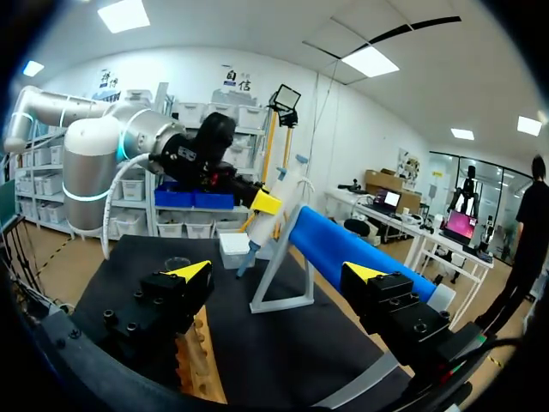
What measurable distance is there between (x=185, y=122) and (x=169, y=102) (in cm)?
54.9

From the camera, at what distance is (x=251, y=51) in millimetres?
1871

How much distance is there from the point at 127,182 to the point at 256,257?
5.773 ft

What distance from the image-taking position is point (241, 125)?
170.7 centimetres

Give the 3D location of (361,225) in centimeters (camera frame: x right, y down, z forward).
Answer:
(87.6, 25.2, 175.3)

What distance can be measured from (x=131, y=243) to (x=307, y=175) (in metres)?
2.443

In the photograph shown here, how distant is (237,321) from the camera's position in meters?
0.332

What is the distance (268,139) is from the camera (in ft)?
5.739

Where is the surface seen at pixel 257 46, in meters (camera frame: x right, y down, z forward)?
(-0.269, -2.037, 1.734)

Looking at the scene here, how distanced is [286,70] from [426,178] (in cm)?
513.6

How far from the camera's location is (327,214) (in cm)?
285.6

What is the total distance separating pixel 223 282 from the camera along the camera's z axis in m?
0.458

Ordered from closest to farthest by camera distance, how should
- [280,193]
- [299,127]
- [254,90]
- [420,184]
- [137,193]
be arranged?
1. [280,193]
2. [137,193]
3. [254,90]
4. [299,127]
5. [420,184]

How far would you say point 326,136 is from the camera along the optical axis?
8.626ft

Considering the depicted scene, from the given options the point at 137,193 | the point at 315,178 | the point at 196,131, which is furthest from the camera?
the point at 315,178

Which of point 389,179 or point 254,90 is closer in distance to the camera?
point 254,90

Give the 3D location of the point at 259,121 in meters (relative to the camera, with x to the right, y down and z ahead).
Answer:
(-0.192, -0.821, 1.734)

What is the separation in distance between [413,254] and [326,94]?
2.521 metres

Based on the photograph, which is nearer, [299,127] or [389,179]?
[299,127]

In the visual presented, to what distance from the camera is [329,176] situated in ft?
9.278

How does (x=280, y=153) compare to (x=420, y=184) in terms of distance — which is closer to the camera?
(x=280, y=153)

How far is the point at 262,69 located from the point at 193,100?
1033 mm

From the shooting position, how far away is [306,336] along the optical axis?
31.0cm
